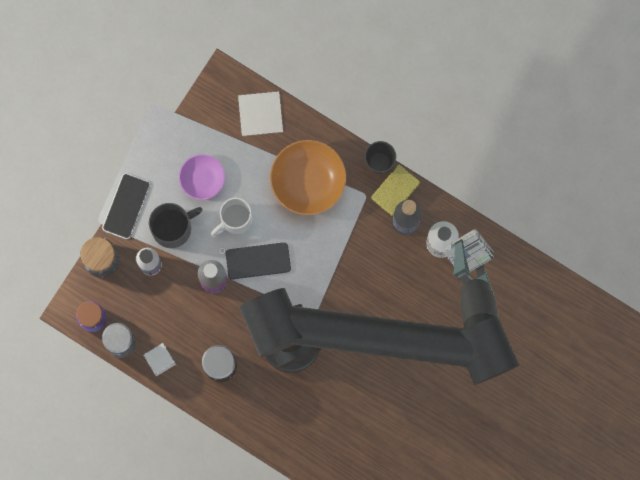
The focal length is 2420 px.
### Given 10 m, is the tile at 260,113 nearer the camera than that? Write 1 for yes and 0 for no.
1

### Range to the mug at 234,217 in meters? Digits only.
5.47

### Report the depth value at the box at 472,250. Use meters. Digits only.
5.11

